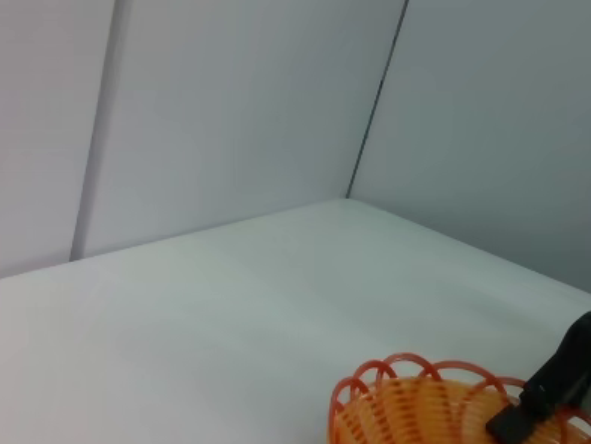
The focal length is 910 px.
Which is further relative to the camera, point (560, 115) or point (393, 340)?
point (560, 115)

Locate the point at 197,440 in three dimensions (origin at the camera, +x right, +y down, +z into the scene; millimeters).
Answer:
(-47, 104, 438)

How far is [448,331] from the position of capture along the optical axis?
657 mm

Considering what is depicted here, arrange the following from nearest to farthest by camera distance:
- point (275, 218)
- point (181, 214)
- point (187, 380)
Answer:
1. point (187, 380)
2. point (181, 214)
3. point (275, 218)

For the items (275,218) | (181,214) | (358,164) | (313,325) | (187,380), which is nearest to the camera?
(187,380)

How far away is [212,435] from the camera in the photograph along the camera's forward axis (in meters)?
0.444

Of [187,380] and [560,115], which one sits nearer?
[187,380]

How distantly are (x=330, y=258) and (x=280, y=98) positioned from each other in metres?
0.135

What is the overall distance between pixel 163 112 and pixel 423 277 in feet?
0.869

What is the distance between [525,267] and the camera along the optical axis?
90.3 cm

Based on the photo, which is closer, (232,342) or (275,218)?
(232,342)

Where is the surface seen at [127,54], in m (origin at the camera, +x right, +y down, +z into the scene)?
(-0.102, -0.101, 0.573)

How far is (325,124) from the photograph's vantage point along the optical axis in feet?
2.740

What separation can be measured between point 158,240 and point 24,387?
248 millimetres

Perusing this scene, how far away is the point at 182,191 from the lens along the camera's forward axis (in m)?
0.683

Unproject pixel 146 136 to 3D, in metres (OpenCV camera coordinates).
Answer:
(-0.098, -0.057, 0.620)

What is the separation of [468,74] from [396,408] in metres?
0.522

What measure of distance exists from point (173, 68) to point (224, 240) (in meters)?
0.158

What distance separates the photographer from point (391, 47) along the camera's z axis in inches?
35.11

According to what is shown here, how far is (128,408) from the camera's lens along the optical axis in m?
0.449

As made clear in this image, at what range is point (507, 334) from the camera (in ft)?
2.235

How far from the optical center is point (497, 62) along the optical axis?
0.866m

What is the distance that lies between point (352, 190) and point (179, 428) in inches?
20.82
